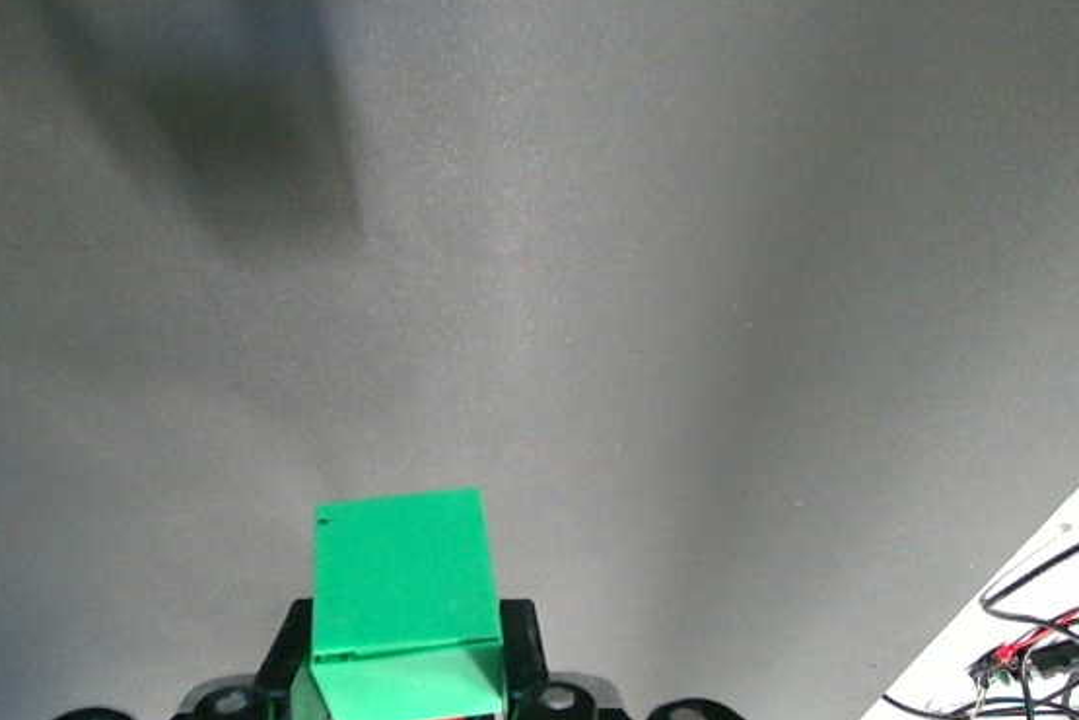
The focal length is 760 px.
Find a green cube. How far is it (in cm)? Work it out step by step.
Pixel: (407, 643)
Edges: (314, 620), (496, 602)
Size in the image = √((496 - 314)² + (620 - 602)²) = 183 px
Real size ≈ 3.2 cm
Distance = focal length · real size / size in the image = 760 · 3.2 / 183 = 13.3 cm
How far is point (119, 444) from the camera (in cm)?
24.5
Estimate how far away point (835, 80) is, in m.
0.187
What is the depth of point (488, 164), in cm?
19.0
